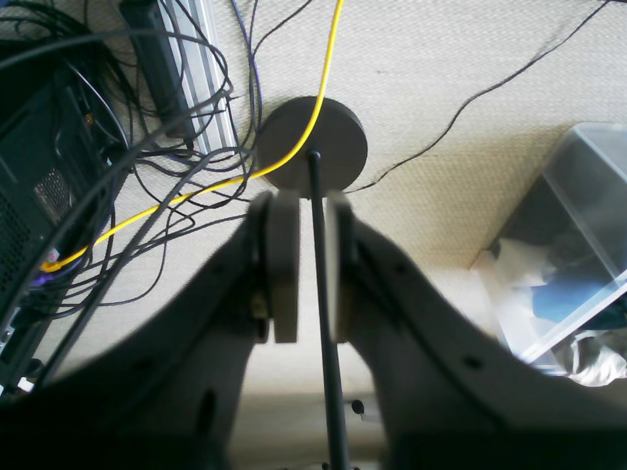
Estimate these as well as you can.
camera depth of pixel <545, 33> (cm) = 56.9
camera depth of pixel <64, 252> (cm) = 49.7
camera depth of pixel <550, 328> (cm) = 76.8
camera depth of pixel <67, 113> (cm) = 48.7
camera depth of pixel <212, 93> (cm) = 57.7
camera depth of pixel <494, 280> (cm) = 94.0
